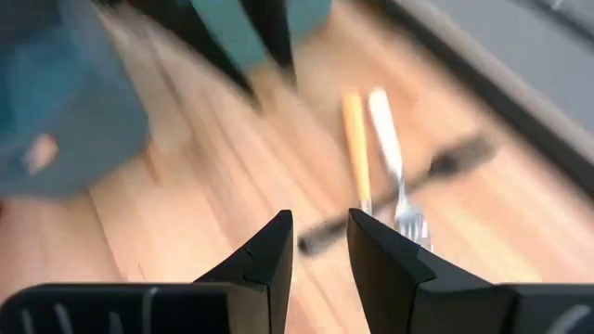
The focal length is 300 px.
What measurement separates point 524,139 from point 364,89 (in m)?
0.154

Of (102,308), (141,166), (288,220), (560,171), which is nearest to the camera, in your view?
(102,308)

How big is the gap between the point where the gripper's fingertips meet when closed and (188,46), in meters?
0.100

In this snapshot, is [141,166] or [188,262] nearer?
[188,262]

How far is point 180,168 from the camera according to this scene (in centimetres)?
32.5

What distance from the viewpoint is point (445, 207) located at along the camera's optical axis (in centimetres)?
26.5

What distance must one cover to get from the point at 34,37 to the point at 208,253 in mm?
391

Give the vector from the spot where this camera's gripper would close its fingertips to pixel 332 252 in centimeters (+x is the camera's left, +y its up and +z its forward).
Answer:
(-2.4, -5.7, 16.1)

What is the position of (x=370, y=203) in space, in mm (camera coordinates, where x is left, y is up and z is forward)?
(-70, -32, 276)

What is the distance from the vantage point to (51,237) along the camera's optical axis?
32.8 cm

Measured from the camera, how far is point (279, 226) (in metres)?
0.088

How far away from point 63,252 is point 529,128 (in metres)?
0.476

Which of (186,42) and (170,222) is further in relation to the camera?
(170,222)

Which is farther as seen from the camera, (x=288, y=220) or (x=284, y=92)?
(x=284, y=92)

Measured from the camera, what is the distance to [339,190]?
28.7 cm

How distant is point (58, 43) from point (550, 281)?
61.5 cm

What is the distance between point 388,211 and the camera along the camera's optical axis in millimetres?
271

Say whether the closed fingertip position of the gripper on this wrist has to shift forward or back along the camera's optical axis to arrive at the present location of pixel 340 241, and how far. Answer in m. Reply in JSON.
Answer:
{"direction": "forward", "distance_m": 0.163}

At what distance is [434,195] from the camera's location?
27.0 cm

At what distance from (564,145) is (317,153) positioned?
8.35 inches

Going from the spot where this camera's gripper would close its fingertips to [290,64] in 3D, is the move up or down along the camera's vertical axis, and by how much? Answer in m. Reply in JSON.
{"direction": "up", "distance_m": 0.078}

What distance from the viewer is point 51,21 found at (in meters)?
0.401

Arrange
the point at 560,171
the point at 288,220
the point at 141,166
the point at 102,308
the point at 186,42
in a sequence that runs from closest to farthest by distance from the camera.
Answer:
1. the point at 102,308
2. the point at 288,220
3. the point at 186,42
4. the point at 560,171
5. the point at 141,166

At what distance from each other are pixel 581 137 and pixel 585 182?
3.8 centimetres

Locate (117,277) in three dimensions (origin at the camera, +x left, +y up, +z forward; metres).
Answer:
(0.177, -0.110, 0.299)

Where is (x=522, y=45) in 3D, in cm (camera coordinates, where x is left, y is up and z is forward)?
(-22.9, 12.3, 30.0)

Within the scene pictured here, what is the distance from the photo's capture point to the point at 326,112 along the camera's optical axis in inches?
12.41
